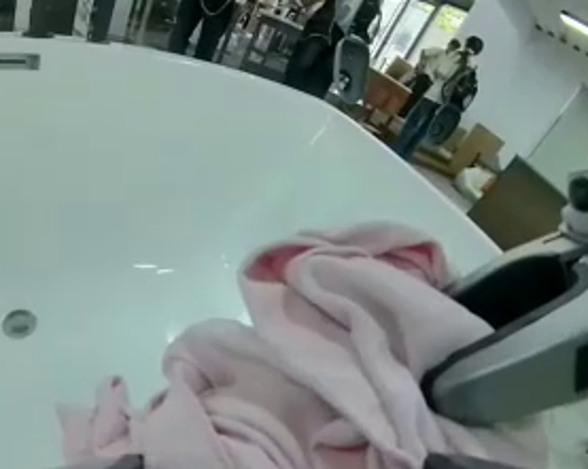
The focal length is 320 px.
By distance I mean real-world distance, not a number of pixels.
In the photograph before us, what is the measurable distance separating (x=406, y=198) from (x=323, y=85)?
5.811ft

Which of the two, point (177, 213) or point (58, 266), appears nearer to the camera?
point (58, 266)

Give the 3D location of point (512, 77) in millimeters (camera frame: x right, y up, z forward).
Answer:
(3421, 2634, 4462)

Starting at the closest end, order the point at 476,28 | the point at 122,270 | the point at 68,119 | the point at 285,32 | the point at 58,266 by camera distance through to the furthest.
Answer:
the point at 68,119 < the point at 58,266 < the point at 122,270 < the point at 285,32 < the point at 476,28

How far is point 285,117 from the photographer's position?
784mm

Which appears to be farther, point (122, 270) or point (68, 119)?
point (122, 270)

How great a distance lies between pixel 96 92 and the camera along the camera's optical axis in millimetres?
512

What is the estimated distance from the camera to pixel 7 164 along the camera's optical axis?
46.0 cm

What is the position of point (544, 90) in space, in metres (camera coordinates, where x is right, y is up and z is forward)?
(3.768, 2.370, 4.141)

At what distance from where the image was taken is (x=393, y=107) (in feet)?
12.312

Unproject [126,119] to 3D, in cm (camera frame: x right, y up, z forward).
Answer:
(-31.5, 22.9, 57.2)

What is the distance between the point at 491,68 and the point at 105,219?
6068 mm

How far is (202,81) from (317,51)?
5.501 feet

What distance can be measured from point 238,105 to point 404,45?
22.663ft

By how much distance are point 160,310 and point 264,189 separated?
0.393m

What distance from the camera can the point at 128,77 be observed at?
536 mm

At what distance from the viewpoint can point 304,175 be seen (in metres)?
0.817

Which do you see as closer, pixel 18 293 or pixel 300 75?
pixel 18 293

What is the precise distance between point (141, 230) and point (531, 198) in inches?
50.79

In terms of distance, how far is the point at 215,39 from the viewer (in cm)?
217.4

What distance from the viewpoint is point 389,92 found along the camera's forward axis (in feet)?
11.734

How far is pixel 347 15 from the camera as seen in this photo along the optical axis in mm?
1909

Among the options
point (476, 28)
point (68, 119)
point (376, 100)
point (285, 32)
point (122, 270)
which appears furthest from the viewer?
point (476, 28)
